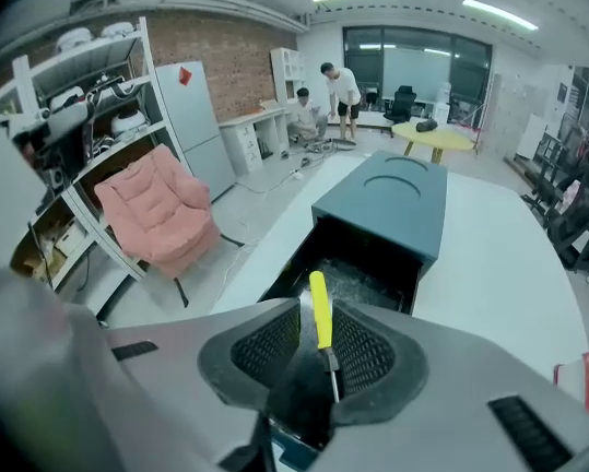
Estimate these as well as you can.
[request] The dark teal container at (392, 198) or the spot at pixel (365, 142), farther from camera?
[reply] The spot at pixel (365, 142).
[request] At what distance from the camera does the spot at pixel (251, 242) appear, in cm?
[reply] 145.3 cm.
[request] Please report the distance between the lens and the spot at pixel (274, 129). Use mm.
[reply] 2531 mm.
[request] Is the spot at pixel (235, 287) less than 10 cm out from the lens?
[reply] No.
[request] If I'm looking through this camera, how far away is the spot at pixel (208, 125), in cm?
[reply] 148.9 cm.
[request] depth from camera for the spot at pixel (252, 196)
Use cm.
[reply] 194.2 cm.
